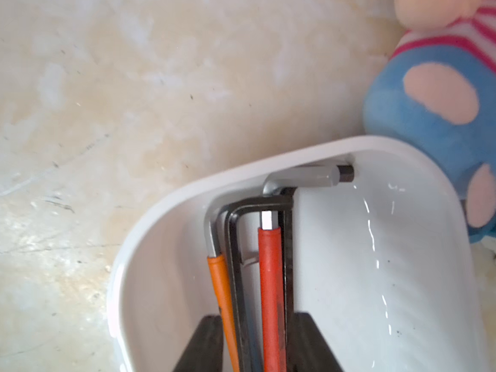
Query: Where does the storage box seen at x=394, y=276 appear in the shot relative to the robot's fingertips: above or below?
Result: above
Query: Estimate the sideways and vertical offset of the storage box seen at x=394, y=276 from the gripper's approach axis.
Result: 3.5 inches to the right and 2.0 inches down
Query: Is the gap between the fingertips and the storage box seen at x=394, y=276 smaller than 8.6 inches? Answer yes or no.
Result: yes
